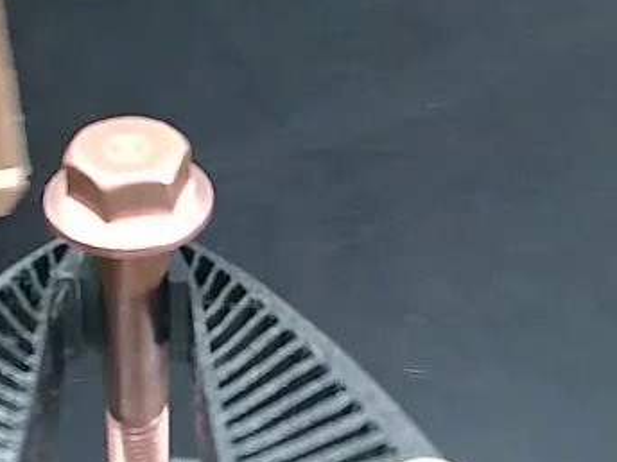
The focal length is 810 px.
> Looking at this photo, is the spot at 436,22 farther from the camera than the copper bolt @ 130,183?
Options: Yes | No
Yes
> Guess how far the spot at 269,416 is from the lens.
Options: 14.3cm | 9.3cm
9.3cm
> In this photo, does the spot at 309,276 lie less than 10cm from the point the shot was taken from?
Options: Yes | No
No
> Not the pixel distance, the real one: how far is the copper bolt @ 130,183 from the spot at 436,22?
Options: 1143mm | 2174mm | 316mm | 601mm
316mm
